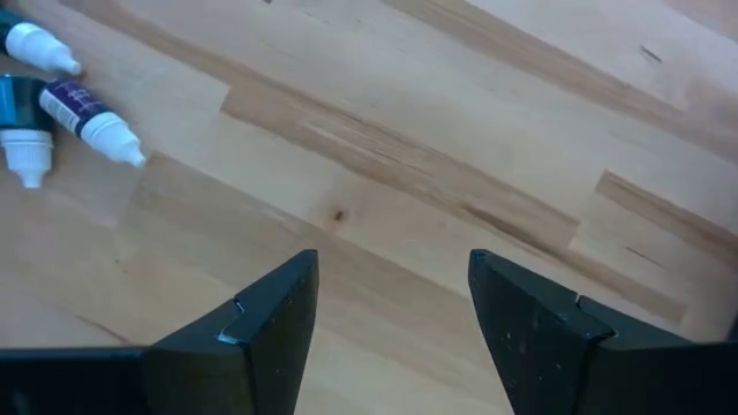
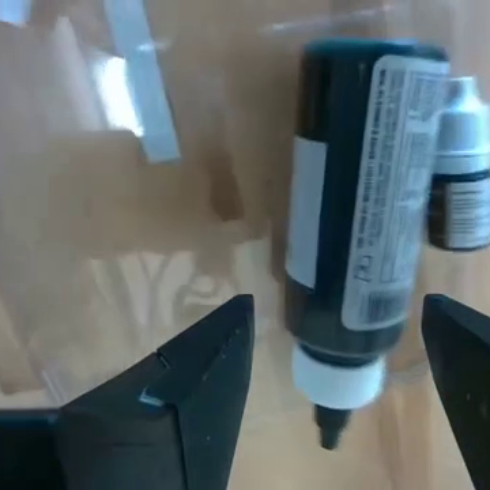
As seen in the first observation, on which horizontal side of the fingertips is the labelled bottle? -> Left.
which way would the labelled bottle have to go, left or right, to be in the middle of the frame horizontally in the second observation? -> Left.
